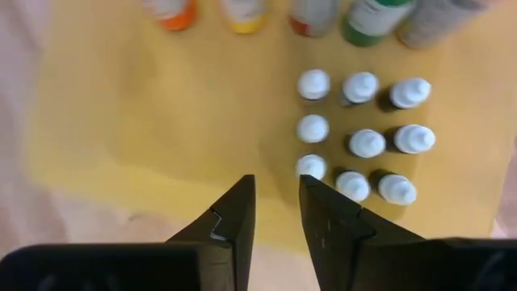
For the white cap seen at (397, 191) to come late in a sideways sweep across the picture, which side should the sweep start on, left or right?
Left.

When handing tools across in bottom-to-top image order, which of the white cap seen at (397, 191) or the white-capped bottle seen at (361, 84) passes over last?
The white-capped bottle.

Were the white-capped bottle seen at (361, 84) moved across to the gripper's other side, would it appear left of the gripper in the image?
Yes.

